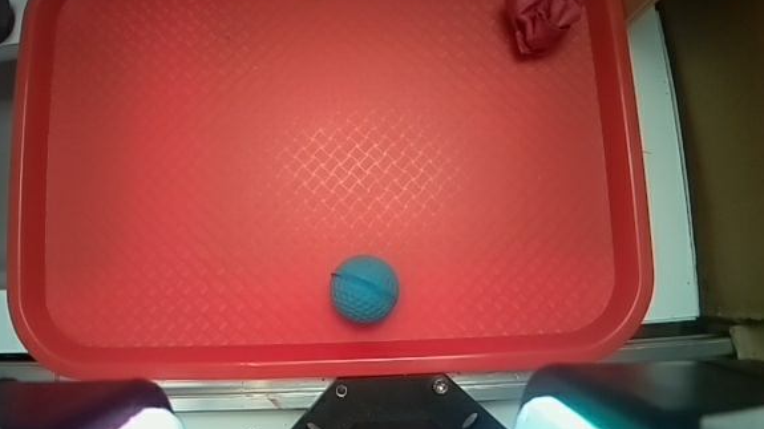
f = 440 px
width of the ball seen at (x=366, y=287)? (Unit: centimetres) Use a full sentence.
From the image, the width of the ball seen at (x=366, y=287) is estimated at 4.2 cm.

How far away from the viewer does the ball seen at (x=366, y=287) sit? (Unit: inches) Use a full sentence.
In camera coordinates, the ball seen at (x=366, y=287) has a depth of 10.7 in.

